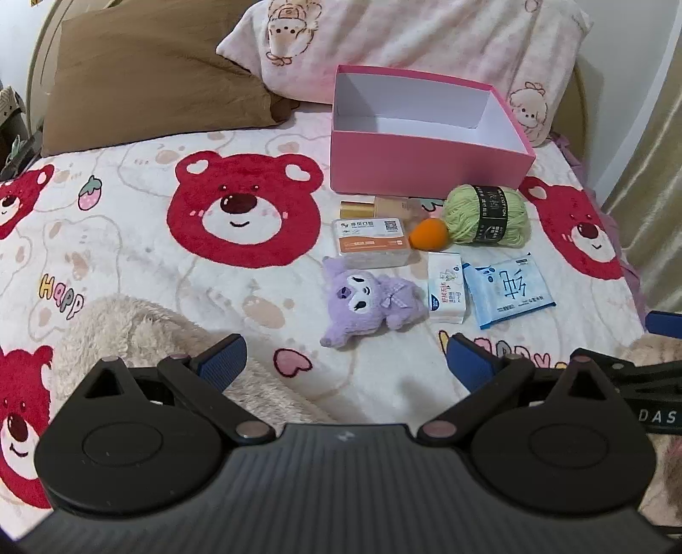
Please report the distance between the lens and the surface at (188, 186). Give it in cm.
44.0 centimeters

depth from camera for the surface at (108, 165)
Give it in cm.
45.9 centimeters

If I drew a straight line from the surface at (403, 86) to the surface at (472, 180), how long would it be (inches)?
8.5 inches

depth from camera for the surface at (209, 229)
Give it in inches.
15.7 inches

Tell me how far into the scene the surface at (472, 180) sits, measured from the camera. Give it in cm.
41.2 centimeters

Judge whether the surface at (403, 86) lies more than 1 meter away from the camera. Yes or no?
no

